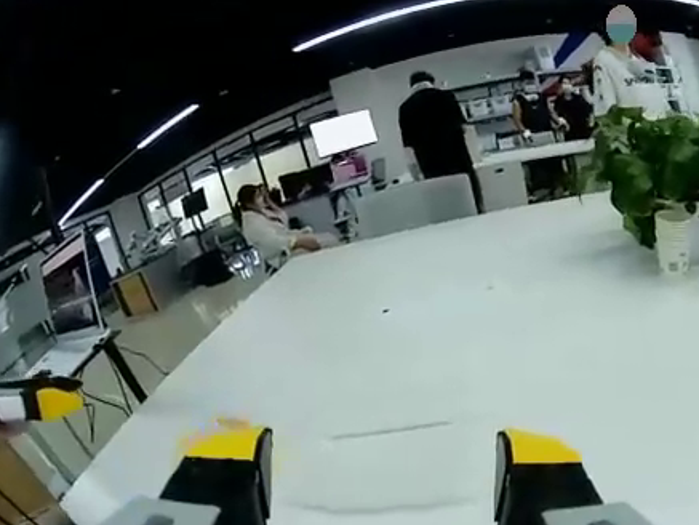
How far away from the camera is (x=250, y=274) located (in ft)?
13.271

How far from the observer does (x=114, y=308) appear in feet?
15.214

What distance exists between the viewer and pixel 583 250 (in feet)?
1.946

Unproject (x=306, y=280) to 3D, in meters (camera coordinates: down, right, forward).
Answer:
(0.055, -0.129, 0.999)

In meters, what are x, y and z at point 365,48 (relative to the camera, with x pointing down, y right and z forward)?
(-2.732, 0.146, 3.669)

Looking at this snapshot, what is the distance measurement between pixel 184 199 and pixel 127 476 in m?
4.228

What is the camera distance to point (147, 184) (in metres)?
4.867

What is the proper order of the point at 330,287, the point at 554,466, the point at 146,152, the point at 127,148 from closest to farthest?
the point at 554,466
the point at 330,287
the point at 127,148
the point at 146,152

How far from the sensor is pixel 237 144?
14.998 feet

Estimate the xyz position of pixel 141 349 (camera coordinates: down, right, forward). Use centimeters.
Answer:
(82.4, -203.6, 273.4)

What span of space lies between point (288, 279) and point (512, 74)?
4.136 metres

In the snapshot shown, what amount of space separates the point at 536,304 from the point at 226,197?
4.907 meters

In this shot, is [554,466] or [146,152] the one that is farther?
[146,152]

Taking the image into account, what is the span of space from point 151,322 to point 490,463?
161.83 inches

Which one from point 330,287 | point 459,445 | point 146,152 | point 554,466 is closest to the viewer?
point 554,466

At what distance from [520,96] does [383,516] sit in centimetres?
398.6

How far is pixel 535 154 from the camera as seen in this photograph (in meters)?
2.343

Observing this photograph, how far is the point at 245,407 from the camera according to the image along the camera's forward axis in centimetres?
48.0

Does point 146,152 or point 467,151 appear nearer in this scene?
point 467,151

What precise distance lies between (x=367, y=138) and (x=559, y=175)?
1900 mm

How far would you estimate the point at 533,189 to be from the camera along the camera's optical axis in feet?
9.425

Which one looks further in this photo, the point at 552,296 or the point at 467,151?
the point at 467,151

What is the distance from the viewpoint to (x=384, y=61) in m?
3.896
